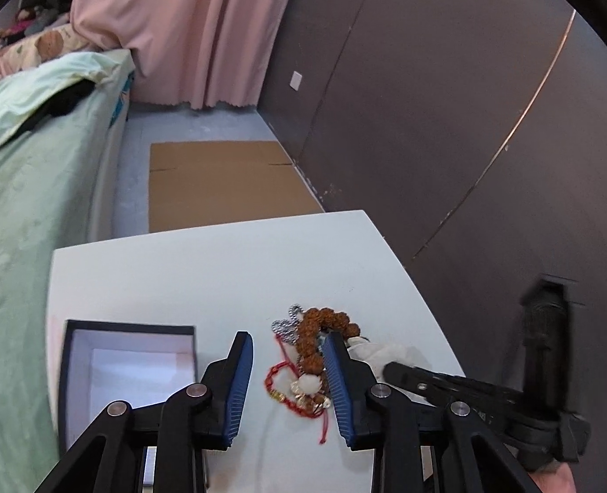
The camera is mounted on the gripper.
(1) Tell me the distance from the camera to the white table @ [214, 271]. Use inches. Round it.
Solution: Depth: 11 inches.
(2) how about the spot at pixel [231, 73], is it farther than 30 inches from the camera
Reply YES or NO.
Solution: YES.
(3) How far is the dark wall @ [460, 117] beyond the spot at pixel [245, 313] as seen from the camera in inches? Round it.
Solution: Roughly 12 inches.
(4) depth from camera for the spot at pixel [107, 393]
Use inches. Round it.
Solution: Looks like 6 inches.
(5) Estimate how far from the lens the open black box @ [126, 377] is. Use inches. Round it.
Solution: Roughly 7 inches.
(6) Looking at this photo, what's the depth of the spot at pixel [304, 347] in inches? Round it.
Solution: About 9 inches.
(7) The spot at pixel [499, 364] and the spot at pixel [132, 70]: which one is nearer to the camera?
Solution: That's the spot at pixel [499, 364].
(8) Is distance camera to the spot at pixel [414, 290] smaller than 9.3 inches? Reply YES or NO.
Solution: NO.
